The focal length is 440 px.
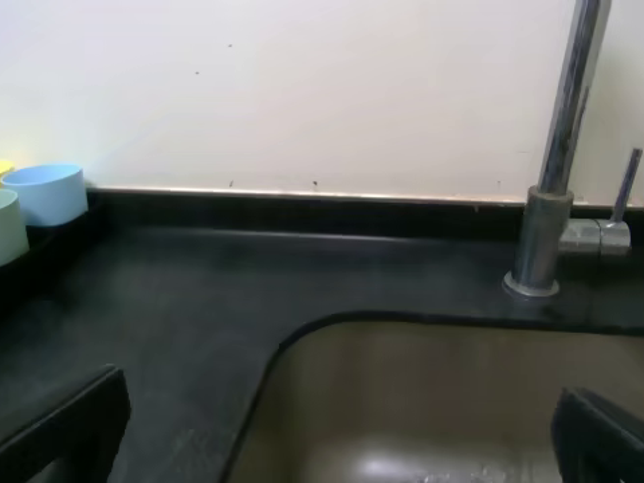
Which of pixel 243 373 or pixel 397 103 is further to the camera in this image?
pixel 397 103

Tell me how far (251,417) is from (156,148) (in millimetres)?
351

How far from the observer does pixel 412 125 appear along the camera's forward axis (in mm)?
455

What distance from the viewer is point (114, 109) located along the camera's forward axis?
19.76 inches

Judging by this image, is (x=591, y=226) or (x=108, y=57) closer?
(x=591, y=226)

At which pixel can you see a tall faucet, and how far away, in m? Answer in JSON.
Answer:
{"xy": [557, 161], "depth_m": 0.346}

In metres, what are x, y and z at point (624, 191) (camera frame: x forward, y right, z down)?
(0.359, 0.256, -0.043)

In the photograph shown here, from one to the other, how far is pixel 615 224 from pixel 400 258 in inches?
7.66

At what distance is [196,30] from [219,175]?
0.499 feet

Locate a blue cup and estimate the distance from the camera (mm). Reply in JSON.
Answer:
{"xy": [44, 191], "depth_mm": 461}

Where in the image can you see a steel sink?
(476, 391)

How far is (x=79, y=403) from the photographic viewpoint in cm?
8.4

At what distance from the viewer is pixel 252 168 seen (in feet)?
1.656

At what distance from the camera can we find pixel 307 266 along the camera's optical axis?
1.473ft

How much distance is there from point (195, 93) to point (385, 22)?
0.696 feet

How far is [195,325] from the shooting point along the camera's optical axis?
37.5 centimetres

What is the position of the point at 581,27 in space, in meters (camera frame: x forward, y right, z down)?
(0.308, 0.187, -0.154)

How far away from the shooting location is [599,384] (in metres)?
0.353

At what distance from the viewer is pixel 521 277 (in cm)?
39.1

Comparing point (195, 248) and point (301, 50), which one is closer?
point (301, 50)
